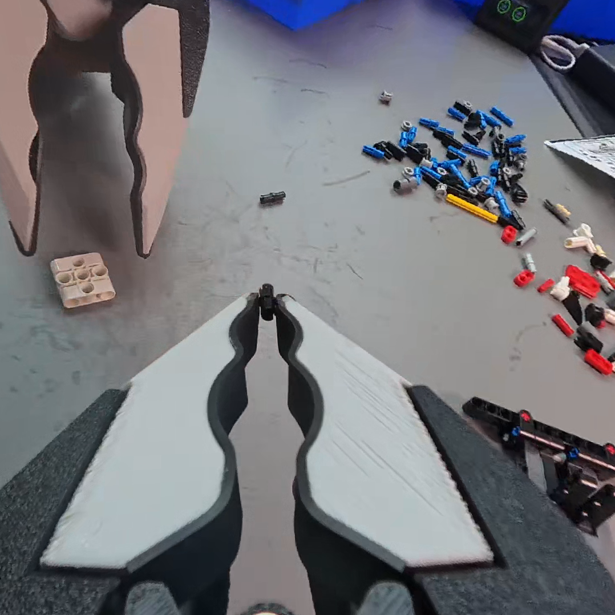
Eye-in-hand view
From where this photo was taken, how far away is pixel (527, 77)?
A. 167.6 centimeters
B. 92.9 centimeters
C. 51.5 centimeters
C

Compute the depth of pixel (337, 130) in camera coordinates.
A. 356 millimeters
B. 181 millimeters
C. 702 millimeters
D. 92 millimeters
A

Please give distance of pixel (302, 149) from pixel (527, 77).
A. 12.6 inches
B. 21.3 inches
A

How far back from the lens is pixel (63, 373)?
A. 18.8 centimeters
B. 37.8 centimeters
A

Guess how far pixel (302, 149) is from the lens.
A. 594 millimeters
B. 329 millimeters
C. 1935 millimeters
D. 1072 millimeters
B

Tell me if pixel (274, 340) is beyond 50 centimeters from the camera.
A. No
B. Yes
A

